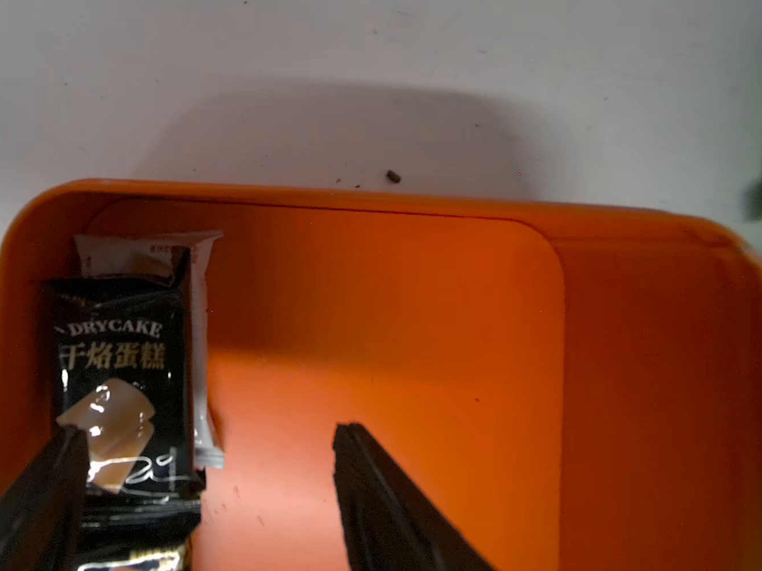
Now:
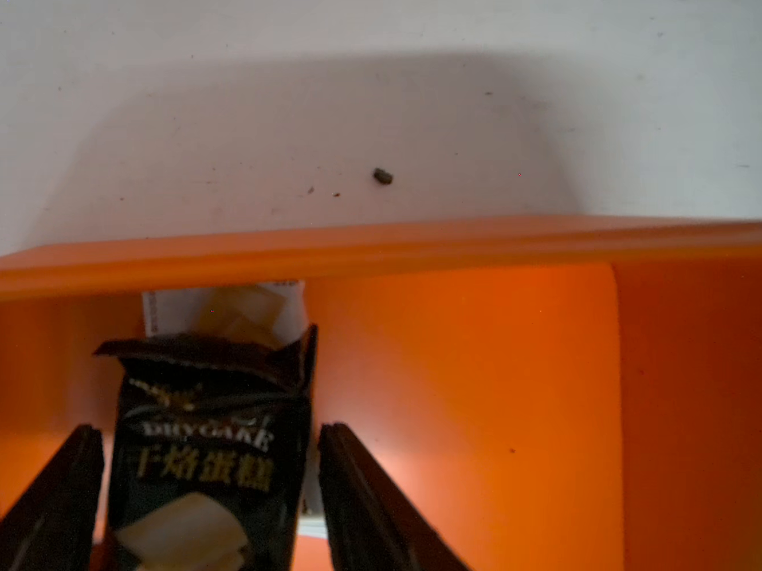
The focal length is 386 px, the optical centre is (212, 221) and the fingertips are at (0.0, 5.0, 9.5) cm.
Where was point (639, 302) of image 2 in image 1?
[578, 284]
